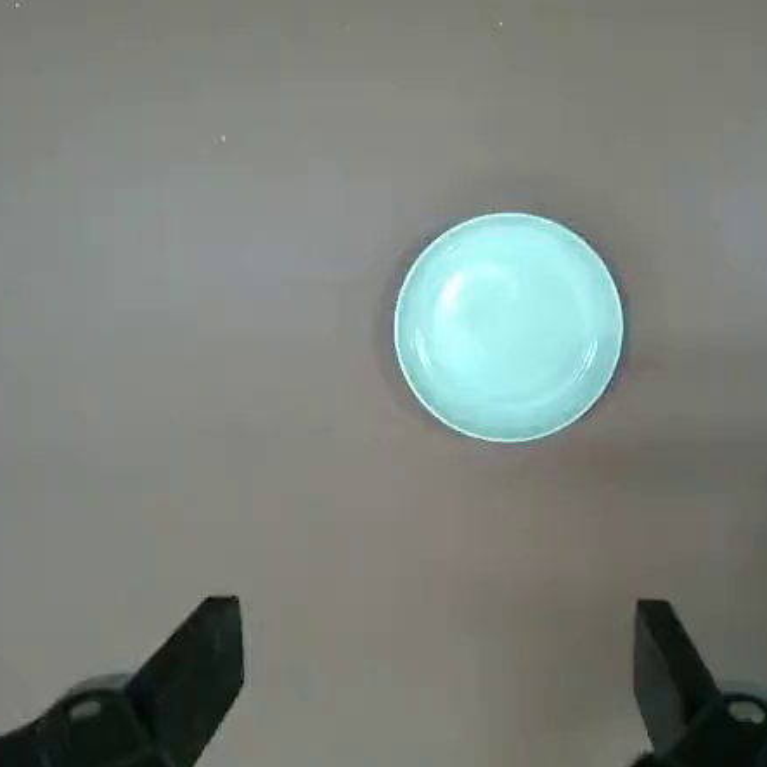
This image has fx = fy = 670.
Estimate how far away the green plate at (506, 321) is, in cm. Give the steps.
Real size ≈ 20.0 cm
Opposite edges: (509, 213), (509, 442)
Apparent size = 442 − 213 = 229 px
Depth = focal length × real size / apparent size = 670 × 20.0 / 229 = 58.5 cm
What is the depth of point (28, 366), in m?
0.610
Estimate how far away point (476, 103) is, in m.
0.583
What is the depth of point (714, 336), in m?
0.615
